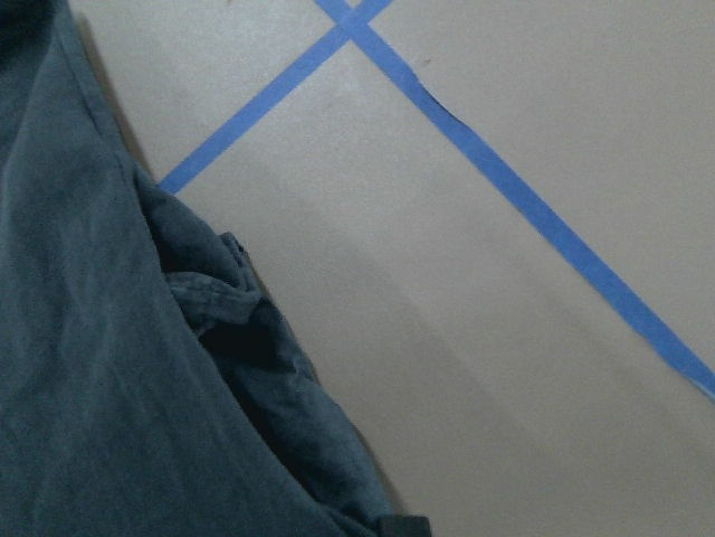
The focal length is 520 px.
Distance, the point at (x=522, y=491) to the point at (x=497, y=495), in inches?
0.4 in
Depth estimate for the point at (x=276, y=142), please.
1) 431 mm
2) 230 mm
2
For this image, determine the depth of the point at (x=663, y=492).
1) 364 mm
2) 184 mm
2
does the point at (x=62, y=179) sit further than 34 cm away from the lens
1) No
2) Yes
1
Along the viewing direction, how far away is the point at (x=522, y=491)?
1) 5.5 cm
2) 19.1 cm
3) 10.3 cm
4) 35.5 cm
2
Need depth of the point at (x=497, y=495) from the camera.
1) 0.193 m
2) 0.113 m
1
